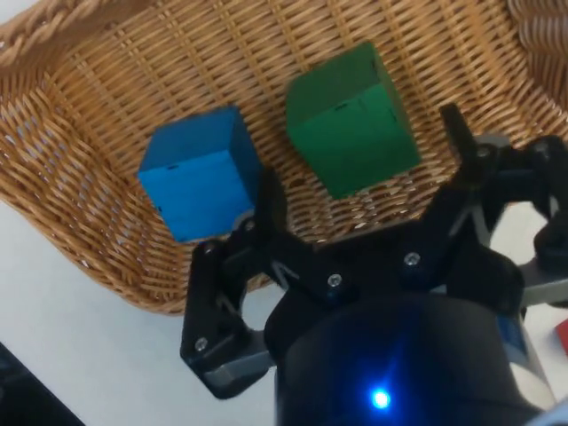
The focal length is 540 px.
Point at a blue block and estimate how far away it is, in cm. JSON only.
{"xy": [202, 174], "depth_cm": 27.3}
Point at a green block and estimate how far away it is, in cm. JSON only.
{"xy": [351, 121], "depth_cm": 25.7}
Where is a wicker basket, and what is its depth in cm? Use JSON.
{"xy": [97, 132], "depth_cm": 32.0}
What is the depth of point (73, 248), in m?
0.313
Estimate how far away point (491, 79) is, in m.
0.296
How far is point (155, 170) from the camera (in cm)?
27.4
